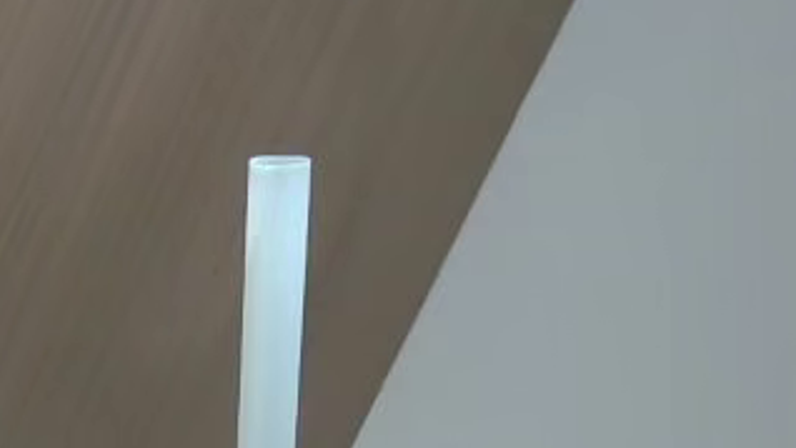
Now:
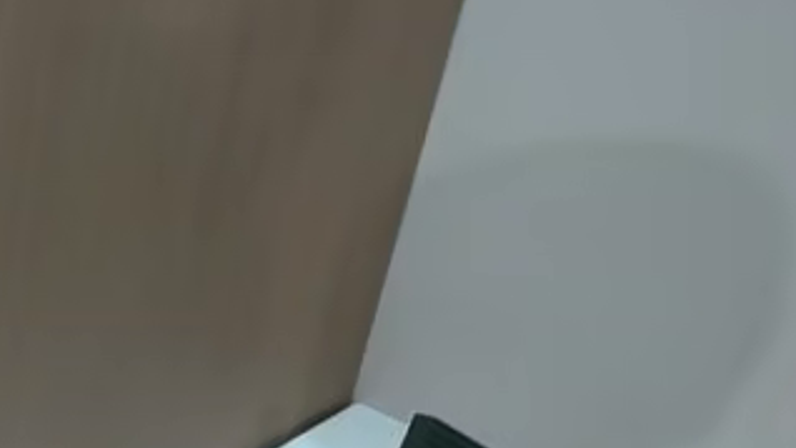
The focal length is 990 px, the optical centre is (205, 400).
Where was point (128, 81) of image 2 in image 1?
[111, 391]
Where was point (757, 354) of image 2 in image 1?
out of view
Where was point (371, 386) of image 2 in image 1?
out of view
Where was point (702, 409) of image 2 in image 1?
out of view
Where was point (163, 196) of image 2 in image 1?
out of view
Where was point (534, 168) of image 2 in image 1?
out of view
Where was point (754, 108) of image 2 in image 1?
out of view
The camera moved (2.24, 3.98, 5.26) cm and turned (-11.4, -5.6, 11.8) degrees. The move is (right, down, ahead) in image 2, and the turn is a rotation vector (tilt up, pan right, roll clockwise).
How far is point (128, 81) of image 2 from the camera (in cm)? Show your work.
Match in image 1: (111, 391)
Lens distortion: small
Corrected for the turn = (111, 391) rotated by (11.4, 5.6, -11.8) degrees = (186, 203)
Parallax in y = 203 - 81 = 122 px
Pixels from centre = 203 - 400 = -197 px
Depth = (focal length × move down - pixels from centre × move ahead) / parallax = (990 × 3.98 - (-197) × 5.26) / 122 = (3940.2 - (-1036.22)) / 122 = 4976.42 / 122 = 40.8 cm
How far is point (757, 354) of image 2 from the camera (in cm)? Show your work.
Match in image 1: out of view, so can't triangulate
Estimated depth ≈ 61.5 cm
